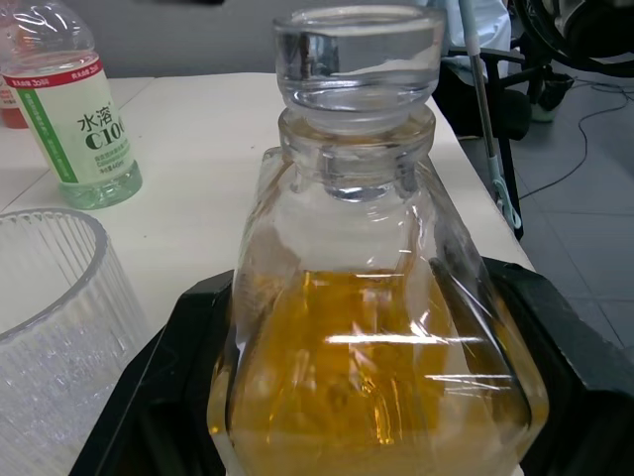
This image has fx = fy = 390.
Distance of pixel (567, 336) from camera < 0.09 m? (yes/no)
Yes

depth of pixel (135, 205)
~31.3 cm

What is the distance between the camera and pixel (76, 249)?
~14.0 cm

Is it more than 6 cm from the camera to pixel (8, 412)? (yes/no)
Yes

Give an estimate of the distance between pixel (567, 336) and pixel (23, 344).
~12.2 cm

